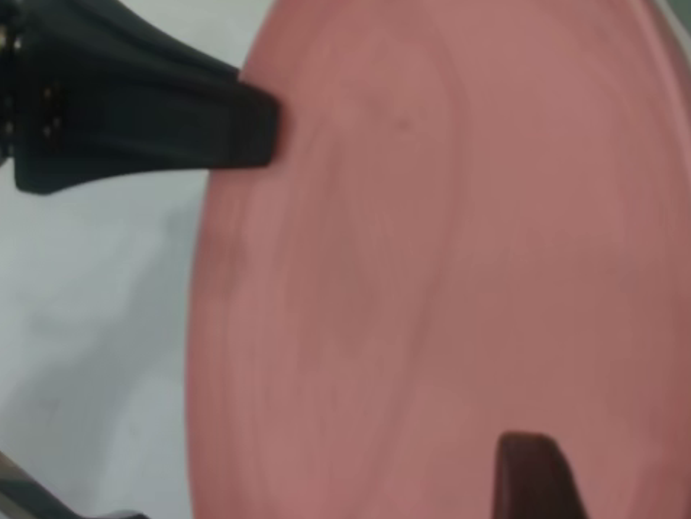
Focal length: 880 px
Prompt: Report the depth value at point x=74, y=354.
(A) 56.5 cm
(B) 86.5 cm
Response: A

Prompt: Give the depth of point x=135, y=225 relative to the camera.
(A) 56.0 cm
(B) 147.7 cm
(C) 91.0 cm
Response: A

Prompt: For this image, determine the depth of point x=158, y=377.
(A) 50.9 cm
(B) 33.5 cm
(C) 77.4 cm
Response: A

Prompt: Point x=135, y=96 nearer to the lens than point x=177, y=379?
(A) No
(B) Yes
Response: B

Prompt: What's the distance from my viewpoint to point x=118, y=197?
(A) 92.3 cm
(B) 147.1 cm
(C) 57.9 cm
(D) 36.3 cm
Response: C

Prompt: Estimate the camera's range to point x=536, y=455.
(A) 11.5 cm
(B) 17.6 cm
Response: A

